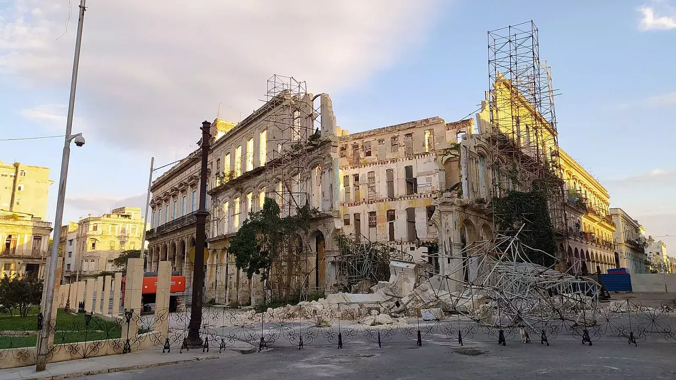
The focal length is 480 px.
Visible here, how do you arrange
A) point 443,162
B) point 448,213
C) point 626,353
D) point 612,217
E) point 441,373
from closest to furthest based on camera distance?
1. point 441,373
2. point 626,353
3. point 448,213
4. point 443,162
5. point 612,217

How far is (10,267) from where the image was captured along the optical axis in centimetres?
5738

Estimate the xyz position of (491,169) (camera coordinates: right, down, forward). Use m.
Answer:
(10.06, -1.37, 31.20)

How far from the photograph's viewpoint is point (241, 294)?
33250 millimetres

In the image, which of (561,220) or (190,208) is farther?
(190,208)

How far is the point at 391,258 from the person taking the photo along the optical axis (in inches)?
1005

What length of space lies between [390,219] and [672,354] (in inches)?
1217

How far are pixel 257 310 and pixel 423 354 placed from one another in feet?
50.4

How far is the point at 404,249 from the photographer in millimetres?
37875

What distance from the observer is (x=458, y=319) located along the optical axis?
1516cm

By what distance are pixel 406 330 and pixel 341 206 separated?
14481mm

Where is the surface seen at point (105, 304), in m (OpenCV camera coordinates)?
(-9.82, 4.85, 20.16)

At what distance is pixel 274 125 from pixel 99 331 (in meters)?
19.5

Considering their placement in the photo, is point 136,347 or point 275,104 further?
point 275,104

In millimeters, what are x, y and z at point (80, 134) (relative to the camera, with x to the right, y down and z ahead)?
(-5350, -1144, 9883)

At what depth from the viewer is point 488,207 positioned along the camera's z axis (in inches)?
1169

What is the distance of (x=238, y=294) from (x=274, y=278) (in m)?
6.47

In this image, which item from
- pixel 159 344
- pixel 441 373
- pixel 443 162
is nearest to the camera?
pixel 441 373

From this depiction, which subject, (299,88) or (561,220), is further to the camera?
(561,220)

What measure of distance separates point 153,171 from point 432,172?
21479mm

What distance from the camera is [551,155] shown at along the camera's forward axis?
114 ft

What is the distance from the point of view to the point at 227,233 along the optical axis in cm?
3638

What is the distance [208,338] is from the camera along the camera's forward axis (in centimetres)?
1325
